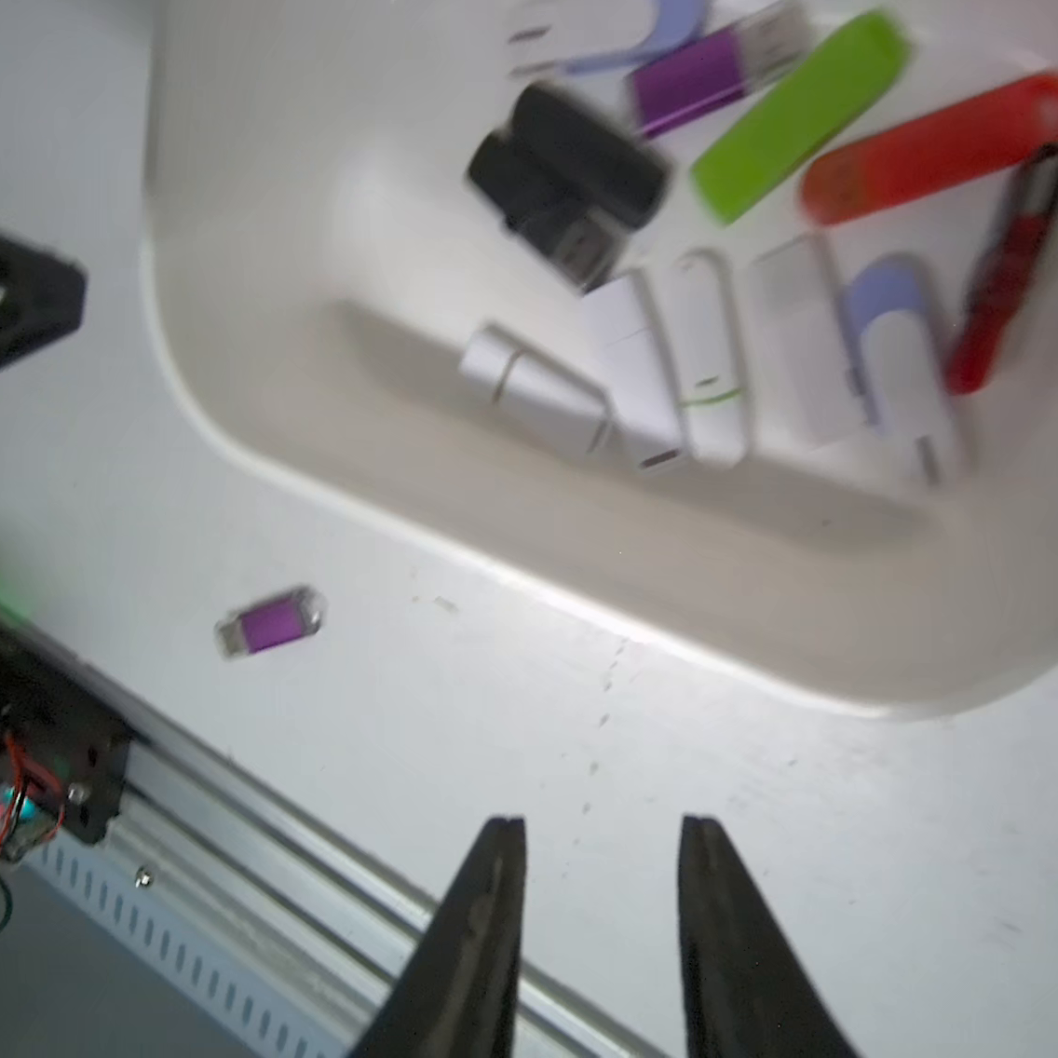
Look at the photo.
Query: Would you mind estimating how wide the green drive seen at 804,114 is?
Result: 0.8in
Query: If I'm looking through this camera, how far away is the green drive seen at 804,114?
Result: 6.6in
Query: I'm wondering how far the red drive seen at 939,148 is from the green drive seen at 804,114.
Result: 1.4in
